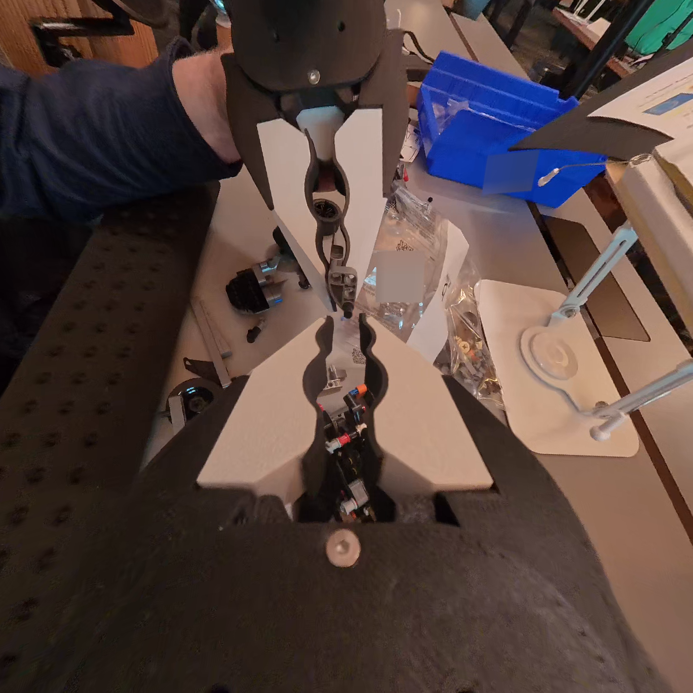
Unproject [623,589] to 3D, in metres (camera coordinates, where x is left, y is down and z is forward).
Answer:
(-0.240, 0.210, 0.252)

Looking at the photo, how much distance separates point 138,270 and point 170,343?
0.252ft

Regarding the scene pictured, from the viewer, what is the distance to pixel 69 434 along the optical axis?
7.65 inches

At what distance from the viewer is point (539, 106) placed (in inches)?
22.15

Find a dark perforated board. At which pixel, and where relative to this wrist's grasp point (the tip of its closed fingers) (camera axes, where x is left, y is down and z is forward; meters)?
(75, 338), offset (0.210, 0.008, 0.072)

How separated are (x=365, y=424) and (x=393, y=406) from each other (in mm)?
140

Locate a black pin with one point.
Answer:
(347, 312)

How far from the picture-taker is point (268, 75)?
0.139m

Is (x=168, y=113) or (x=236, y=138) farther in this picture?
(x=168, y=113)

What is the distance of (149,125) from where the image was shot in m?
0.236

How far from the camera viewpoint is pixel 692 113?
0.854ft

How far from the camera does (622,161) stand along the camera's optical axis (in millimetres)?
273

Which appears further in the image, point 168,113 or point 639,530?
point 639,530

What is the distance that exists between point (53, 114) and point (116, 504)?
0.316 m

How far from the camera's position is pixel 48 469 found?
184 mm

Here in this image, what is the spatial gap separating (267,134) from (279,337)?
0.174m

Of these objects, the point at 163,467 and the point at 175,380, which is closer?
the point at 163,467

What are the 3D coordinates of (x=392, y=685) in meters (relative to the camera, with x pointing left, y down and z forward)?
(-0.006, 0.043, 0.037)

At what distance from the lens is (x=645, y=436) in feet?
1.112
